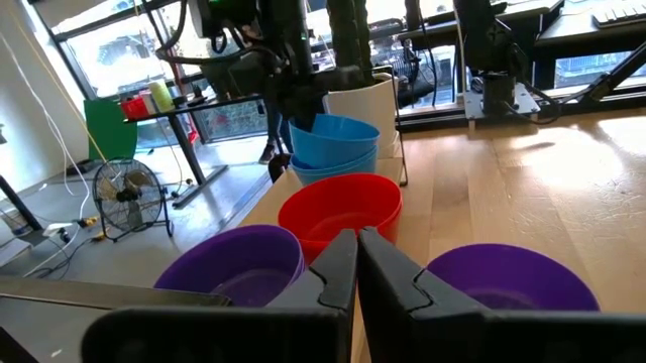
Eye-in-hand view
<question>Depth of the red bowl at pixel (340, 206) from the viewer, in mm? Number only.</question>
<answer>384</answer>
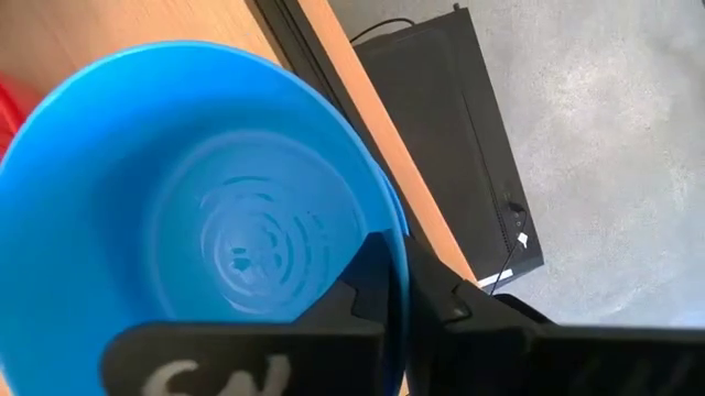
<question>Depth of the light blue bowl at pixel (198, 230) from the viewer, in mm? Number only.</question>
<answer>140</answer>
